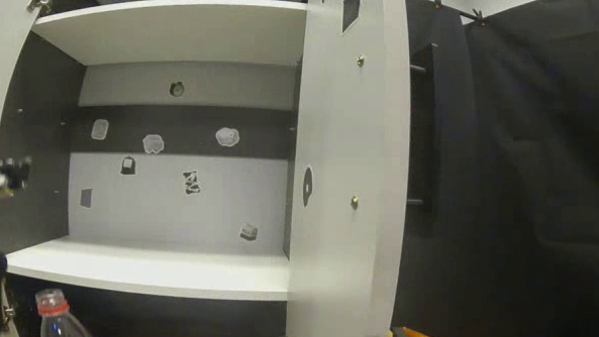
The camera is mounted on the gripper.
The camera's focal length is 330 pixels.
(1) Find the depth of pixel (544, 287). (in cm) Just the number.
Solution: 74.0
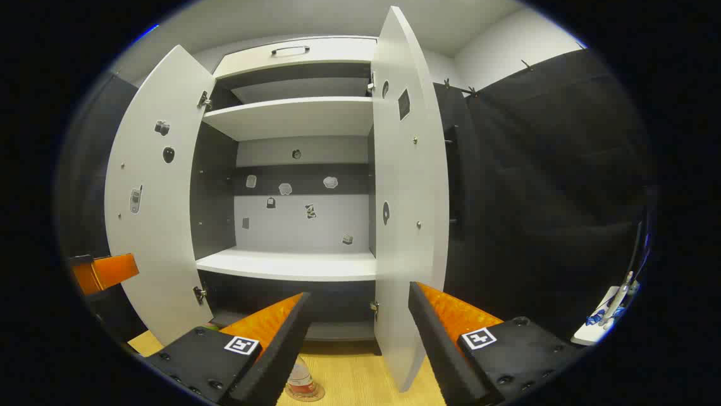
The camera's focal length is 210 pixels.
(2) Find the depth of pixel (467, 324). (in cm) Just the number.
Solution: 7.7
